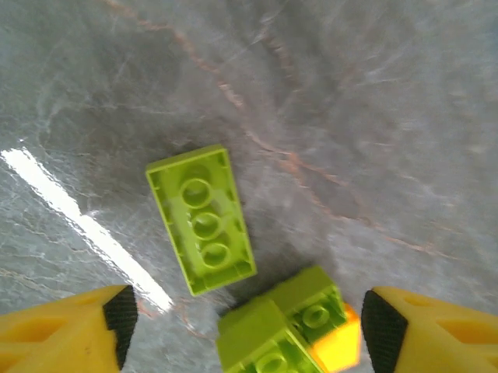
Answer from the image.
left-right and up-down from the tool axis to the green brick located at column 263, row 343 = Right 0.6 cm / down 3.8 cm.
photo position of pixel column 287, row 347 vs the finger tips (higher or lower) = Lower.
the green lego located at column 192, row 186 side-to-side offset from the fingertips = Left 2.3 cm.
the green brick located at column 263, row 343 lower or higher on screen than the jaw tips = Lower.
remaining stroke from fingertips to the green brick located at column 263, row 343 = 1.4 cm.
